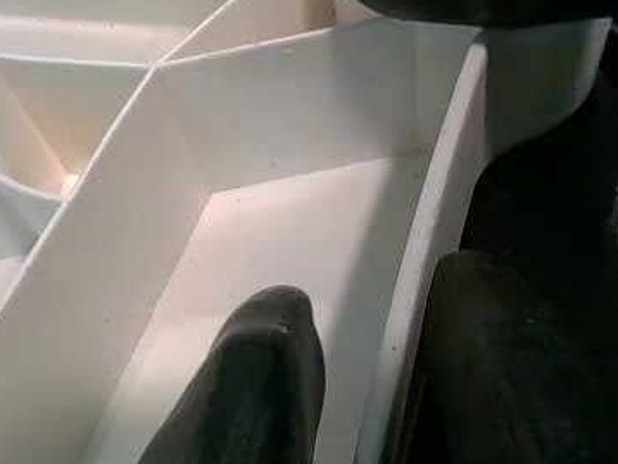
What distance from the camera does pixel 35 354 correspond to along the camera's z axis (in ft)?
0.365

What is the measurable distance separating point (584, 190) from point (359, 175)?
48 millimetres

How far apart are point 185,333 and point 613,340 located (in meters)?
0.077

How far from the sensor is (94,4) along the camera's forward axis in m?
0.210

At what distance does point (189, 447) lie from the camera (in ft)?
0.214

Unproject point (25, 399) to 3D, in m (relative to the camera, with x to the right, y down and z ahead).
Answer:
(-0.044, 0.026, 0.109)

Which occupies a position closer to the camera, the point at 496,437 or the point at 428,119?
the point at 496,437

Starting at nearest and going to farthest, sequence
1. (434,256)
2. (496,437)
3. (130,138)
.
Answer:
(496,437), (434,256), (130,138)

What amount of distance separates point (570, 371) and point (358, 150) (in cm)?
9.9

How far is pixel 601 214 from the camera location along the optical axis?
0.128 metres

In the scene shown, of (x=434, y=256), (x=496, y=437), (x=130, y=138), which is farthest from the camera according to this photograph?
(x=130, y=138)

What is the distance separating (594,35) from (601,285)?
4.3 centimetres

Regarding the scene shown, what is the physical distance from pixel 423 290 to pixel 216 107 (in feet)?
0.255

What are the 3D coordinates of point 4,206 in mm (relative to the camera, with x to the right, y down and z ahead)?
(-64, -5, 147)

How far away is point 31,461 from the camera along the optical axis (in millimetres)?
111

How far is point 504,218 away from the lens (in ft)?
0.426

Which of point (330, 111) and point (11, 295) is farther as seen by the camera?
point (330, 111)

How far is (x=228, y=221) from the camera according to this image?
15.9cm

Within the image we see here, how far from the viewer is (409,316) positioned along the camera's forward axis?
0.084 meters

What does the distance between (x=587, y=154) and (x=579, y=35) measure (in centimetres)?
2.7

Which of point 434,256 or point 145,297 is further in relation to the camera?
point 145,297

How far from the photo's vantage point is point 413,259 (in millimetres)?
92

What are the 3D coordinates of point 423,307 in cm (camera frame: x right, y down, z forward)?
(1.4, 0.9, 8.7)
